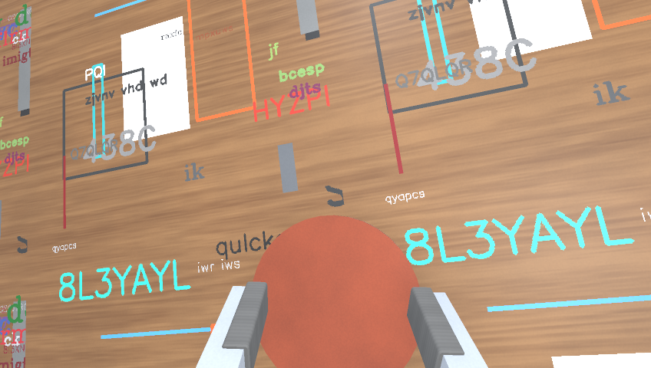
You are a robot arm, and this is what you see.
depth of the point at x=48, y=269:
193 mm
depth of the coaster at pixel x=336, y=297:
147 mm
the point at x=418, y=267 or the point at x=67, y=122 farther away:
the point at x=67, y=122
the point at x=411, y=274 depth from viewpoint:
141 mm
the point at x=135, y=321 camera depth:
175 mm
